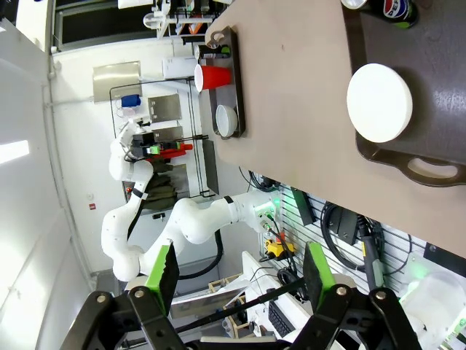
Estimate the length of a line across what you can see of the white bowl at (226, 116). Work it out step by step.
Physical size ~ 10.7 cm
Opposite edges: (226, 106), (226, 136)
Apparent size = 136 - 106 = 30 px
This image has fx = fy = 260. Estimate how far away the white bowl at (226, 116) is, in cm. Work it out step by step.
Distance from the camera = focal length * physical size / apparent size = 260 * 10.7 / 30 = 92.7 cm
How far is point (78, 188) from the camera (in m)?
3.921
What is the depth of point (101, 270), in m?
4.371
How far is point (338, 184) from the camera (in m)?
0.512
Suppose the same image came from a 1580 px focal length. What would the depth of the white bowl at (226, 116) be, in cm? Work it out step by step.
Distance from the camera = focal length * physical size / apparent size = 1580 * 10.7 / 30 = 563.5 cm
